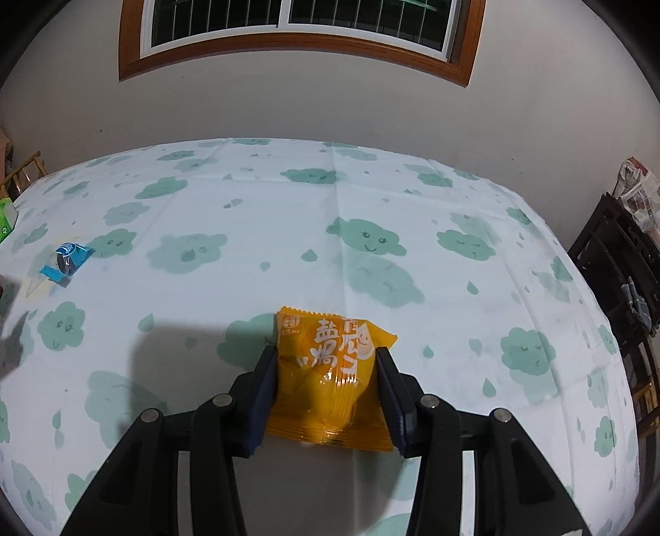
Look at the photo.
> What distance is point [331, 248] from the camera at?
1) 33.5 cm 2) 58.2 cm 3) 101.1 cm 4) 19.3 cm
4
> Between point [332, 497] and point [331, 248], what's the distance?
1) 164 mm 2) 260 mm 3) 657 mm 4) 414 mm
1
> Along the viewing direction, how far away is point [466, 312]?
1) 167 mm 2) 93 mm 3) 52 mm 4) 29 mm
1
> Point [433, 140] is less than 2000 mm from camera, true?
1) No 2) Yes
2
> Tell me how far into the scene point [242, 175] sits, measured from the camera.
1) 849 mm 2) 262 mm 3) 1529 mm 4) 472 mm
2
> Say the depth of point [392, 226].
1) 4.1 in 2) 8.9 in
2
